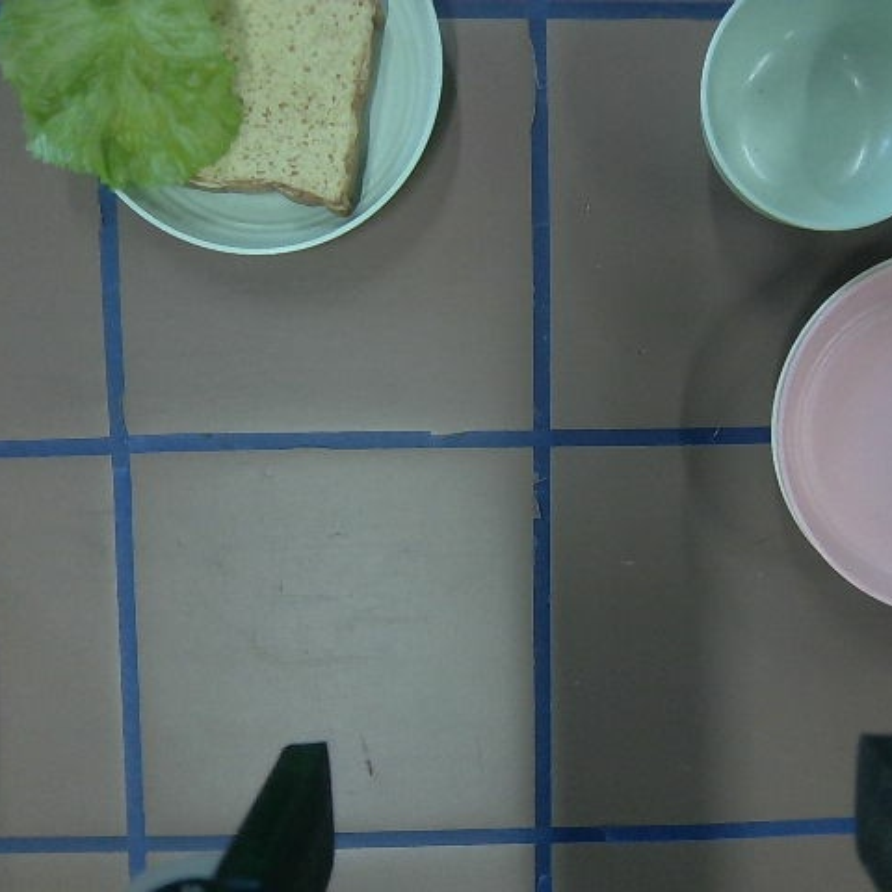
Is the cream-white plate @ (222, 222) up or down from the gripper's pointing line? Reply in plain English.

In the end effector's frame, the vertical direction toward the cream-white plate @ (222, 222) is up.

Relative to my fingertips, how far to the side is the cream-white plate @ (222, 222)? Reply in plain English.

The lateral offset of the cream-white plate @ (222, 222) from the gripper fingertips is 18.1 centimeters left.

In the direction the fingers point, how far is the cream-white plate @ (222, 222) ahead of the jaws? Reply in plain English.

The cream-white plate @ (222, 222) lies ahead of the gripper tips, along the gripper axis, by 33.3 centimeters.

